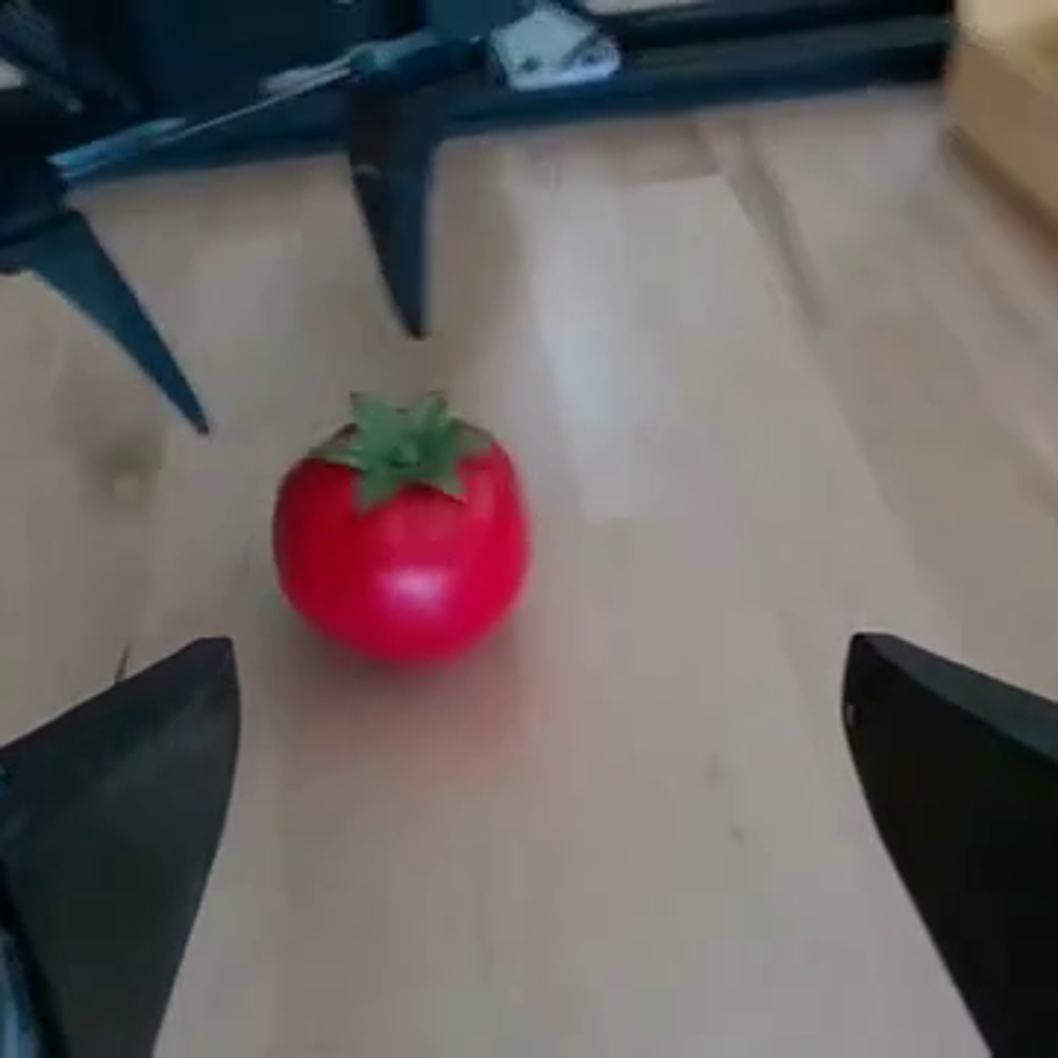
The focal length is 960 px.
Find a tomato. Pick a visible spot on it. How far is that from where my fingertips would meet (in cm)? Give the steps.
Where the fingertips would meet: at (538, 694), depth ≈ 10.9 cm
Tomato: at (401, 515), depth ≈ 24.1 cm
Ahead = object depth - fingertip depth = 24.1 - 10.9 = 13.2 cm
Right of the fingertips ≈ -2.2 cm
Down from the fingertips ≈ -2.2 cm
Distance = √(ahead² + right² + down²) = √(13.2² + (-2.2)² + (-2.2)²) = 13.6 cm
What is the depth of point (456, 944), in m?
0.227
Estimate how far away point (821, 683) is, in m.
0.263
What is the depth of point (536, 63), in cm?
47.1
